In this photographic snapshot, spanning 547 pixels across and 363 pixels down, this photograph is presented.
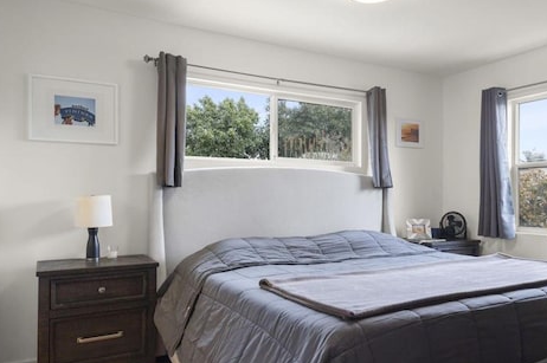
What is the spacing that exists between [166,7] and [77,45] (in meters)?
0.66

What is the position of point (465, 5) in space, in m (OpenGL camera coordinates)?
(1.30, 1.19, -2.85)

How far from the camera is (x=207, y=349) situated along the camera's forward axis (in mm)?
2022

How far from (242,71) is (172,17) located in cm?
66

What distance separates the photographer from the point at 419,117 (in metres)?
4.44

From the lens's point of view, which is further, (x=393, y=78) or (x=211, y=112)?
(x=393, y=78)

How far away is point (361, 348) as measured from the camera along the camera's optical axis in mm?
1375

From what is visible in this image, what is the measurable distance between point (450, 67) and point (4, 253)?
4.07m

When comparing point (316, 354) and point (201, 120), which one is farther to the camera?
point (201, 120)

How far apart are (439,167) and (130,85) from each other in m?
3.16

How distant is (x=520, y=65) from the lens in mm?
3770

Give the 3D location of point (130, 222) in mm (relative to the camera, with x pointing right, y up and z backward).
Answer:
(-1007, -297, -3150)

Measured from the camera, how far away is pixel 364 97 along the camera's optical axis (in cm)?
408

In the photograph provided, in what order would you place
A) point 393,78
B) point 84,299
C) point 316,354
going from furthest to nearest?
point 393,78
point 84,299
point 316,354

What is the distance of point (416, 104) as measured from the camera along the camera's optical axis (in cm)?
442

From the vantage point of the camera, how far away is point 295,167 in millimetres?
3714

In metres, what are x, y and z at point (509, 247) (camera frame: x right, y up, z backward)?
(2.20, -0.62, -3.84)

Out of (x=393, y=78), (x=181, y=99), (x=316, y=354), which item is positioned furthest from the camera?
(x=393, y=78)

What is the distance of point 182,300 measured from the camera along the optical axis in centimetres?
255

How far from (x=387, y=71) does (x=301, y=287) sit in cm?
299

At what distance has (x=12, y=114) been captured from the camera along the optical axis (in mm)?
2911

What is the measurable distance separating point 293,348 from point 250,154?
7.62 ft

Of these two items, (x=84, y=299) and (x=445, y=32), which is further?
(x=445, y=32)
